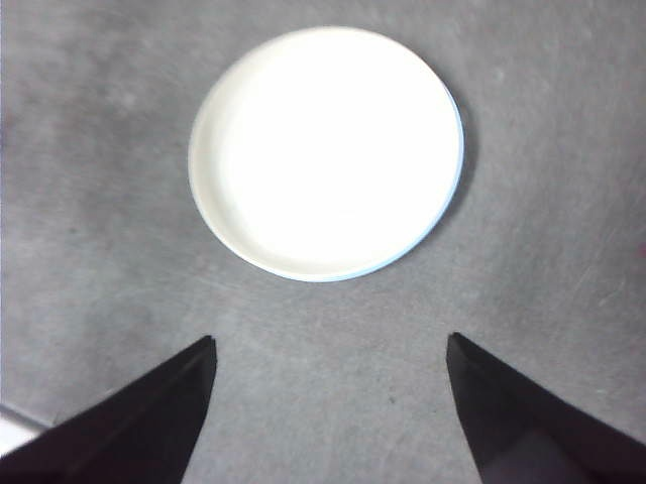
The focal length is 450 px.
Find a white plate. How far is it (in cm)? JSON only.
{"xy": [326, 146], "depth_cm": 36.7}
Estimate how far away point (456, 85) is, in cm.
36.3
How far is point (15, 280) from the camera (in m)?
0.408
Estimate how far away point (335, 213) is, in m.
0.351
